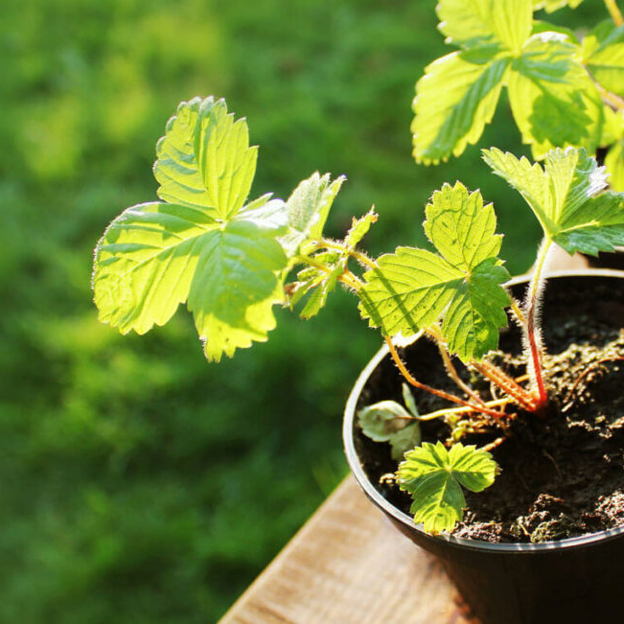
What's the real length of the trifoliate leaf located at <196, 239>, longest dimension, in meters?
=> 0.065
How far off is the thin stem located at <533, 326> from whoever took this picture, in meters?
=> 0.377
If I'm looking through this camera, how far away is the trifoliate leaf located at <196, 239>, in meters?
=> 0.336
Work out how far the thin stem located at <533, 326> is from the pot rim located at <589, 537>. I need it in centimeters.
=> 7.1
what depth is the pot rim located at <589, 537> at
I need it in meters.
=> 0.329
